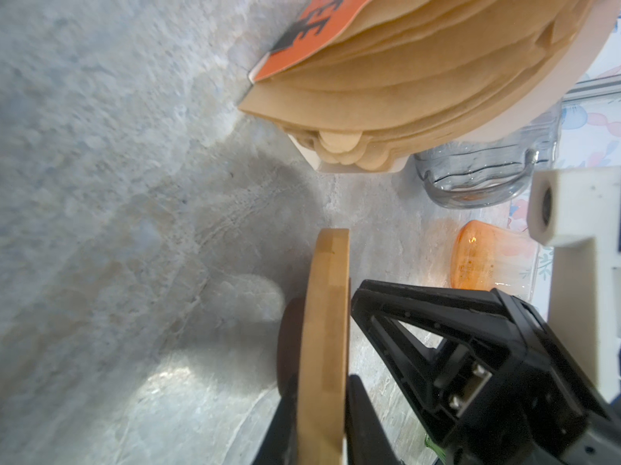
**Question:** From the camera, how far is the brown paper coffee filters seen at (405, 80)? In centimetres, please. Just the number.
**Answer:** 10.0

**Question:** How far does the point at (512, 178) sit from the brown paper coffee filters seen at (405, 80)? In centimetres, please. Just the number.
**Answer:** 10.8

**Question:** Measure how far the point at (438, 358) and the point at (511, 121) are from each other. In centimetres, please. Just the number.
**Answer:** 12.1

